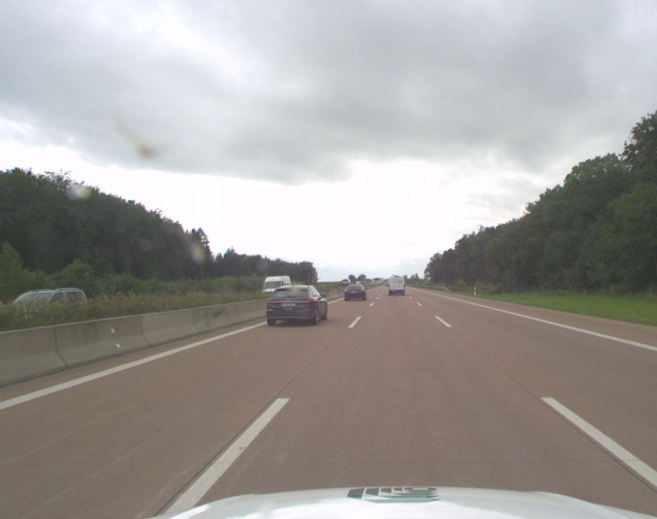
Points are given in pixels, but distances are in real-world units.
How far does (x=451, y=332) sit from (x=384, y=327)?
2961 mm

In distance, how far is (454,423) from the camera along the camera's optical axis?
5.78m

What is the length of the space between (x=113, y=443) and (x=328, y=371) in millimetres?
4610

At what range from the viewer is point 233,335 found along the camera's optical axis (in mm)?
17275

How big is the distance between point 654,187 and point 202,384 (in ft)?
213

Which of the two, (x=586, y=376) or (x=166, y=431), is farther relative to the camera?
(x=586, y=376)

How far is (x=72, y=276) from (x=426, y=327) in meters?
65.6

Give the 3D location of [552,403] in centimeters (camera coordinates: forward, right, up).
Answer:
(652, 284, -178)

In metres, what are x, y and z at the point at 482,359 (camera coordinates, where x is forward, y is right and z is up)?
(10.34, 3.06, -1.93)

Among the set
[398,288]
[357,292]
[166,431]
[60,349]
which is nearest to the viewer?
[166,431]

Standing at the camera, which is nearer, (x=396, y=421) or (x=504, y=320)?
(x=396, y=421)

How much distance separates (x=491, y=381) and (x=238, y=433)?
4299 millimetres

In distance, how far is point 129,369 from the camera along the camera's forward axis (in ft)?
34.2

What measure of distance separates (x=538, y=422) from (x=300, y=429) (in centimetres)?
258

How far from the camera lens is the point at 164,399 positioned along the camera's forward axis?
24.9 ft

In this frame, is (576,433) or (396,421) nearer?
(576,433)

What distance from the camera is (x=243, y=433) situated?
570 centimetres

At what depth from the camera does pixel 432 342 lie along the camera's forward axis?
45.0 ft

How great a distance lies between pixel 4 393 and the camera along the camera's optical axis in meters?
8.38

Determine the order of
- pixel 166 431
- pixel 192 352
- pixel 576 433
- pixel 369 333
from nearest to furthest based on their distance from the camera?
pixel 576 433 → pixel 166 431 → pixel 192 352 → pixel 369 333

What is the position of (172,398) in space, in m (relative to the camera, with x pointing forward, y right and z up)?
(7.64, -2.06, -1.88)

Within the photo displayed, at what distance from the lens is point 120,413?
6.72m

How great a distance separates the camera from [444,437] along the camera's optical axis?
526 cm
